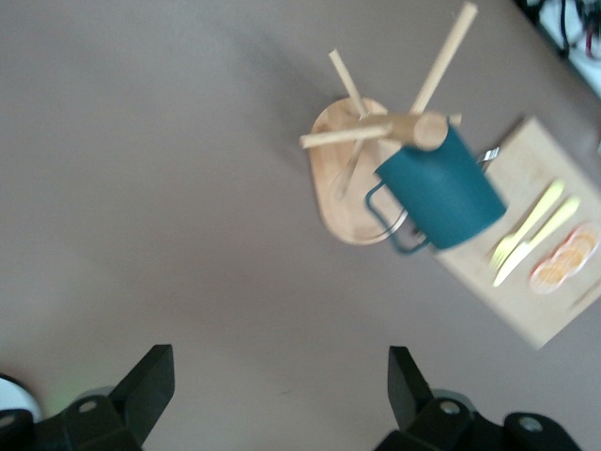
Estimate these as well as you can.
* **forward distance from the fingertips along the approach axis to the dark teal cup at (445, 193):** 13.8 cm
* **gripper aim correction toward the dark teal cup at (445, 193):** Right by 12.5 cm; up by 8.0 cm
